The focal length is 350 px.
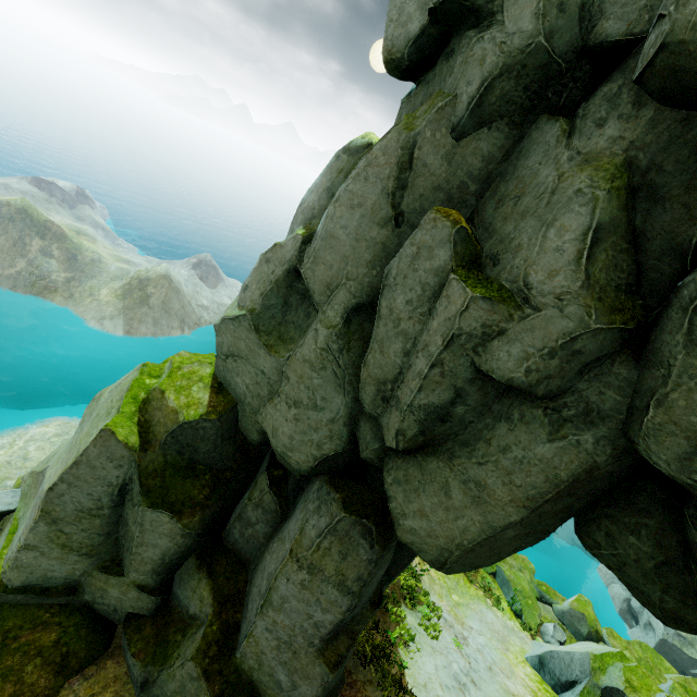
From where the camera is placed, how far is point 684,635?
28.5 meters

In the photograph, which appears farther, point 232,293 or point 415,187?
point 232,293

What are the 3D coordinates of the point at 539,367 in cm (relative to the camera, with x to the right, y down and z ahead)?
(219, 22, 399)

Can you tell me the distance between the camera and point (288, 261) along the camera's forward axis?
21.9ft

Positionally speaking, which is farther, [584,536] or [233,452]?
[233,452]

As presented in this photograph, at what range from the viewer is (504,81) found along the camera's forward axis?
14.5ft

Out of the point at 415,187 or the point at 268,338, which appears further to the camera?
the point at 268,338

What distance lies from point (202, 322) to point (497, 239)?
144ft

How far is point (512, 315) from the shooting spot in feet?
13.2

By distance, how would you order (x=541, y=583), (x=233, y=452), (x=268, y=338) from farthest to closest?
(x=541, y=583) > (x=233, y=452) > (x=268, y=338)

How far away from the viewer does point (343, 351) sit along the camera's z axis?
248 inches

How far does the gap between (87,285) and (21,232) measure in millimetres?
7280

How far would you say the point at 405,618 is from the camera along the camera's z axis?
13023 mm

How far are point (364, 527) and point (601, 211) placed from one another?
6478 mm

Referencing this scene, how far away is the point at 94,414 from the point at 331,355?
6878mm

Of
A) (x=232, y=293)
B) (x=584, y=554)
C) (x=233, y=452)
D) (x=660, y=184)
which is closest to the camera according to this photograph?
(x=660, y=184)

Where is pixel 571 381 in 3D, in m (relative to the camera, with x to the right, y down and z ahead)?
(2.61, 0.39, 4.08)

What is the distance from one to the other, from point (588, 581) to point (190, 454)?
1793 inches

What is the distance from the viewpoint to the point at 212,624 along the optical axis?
8.32 meters

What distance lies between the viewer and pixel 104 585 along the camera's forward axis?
29.6ft

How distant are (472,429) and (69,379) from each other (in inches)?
1506

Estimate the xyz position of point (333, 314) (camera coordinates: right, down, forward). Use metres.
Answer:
(-0.26, -0.61, 6.21)

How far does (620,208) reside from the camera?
3.54 meters
